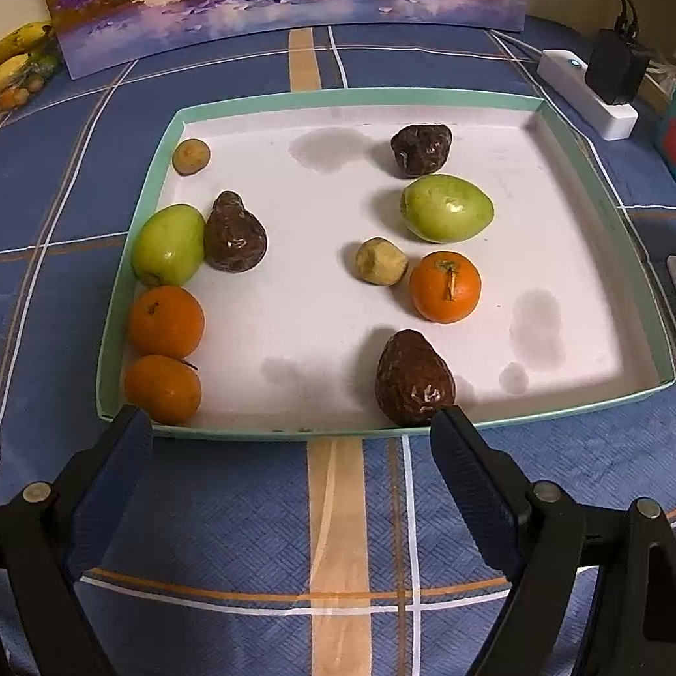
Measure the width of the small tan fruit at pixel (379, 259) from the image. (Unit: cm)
2.6
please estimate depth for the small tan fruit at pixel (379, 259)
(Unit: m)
0.192
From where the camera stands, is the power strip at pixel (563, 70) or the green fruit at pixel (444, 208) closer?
green fruit
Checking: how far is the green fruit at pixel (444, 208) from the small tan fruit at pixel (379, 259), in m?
0.044
